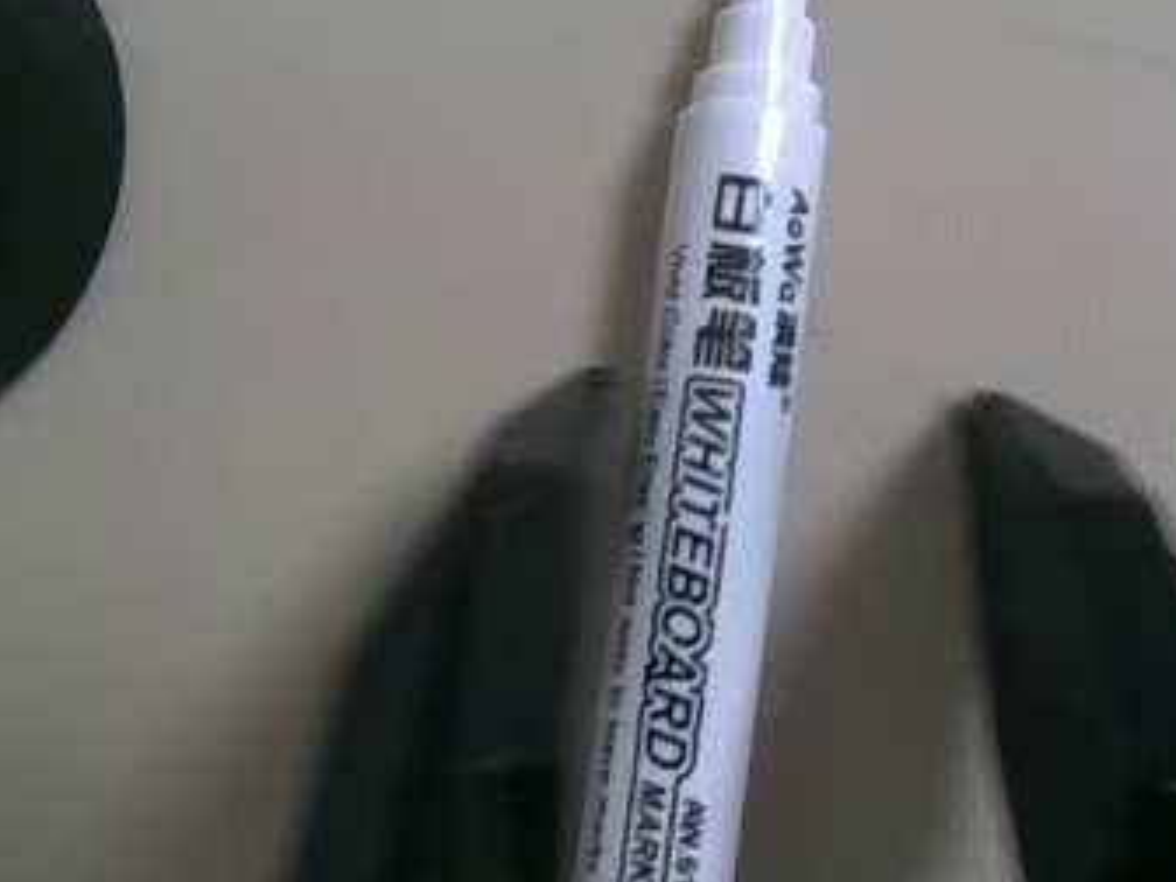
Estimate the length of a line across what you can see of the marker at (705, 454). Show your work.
Real span ~ 1.3 cm
Edge pixels: (637, 446), (786, 465)
Span in the image = sqrt((786 - 637)**2 + (465 - 446)**2) = 150 px
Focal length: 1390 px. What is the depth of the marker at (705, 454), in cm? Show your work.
Distance from the camera = focal length * real span / span in the image = 1390 * 1.3 / 150 = 12.0 cm
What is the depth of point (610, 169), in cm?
13.4
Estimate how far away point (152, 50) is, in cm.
14.0
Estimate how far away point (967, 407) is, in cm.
12.9
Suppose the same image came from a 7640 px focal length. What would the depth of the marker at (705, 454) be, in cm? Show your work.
Distance from the camera = focal length * real span / span in the image = 7640 * 1.3 / 150 = 66.2 cm
